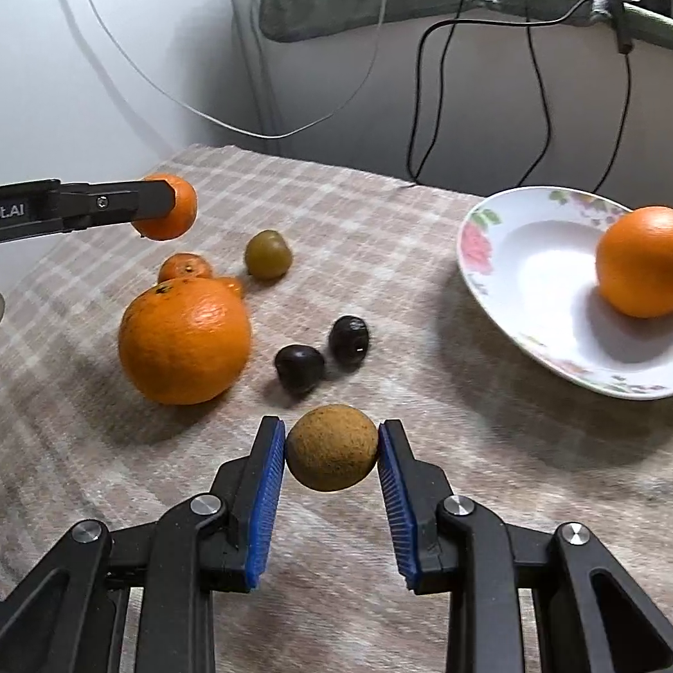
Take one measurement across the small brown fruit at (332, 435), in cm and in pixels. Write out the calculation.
Physical size ≈ 2.7 cm
Endpoints: (327, 492), (335, 404)
Size in the image = √((335 - 327)² + (492 - 404)²) = 88 px
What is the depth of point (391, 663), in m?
0.111
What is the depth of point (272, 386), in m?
0.210
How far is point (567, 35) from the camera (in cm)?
24.5
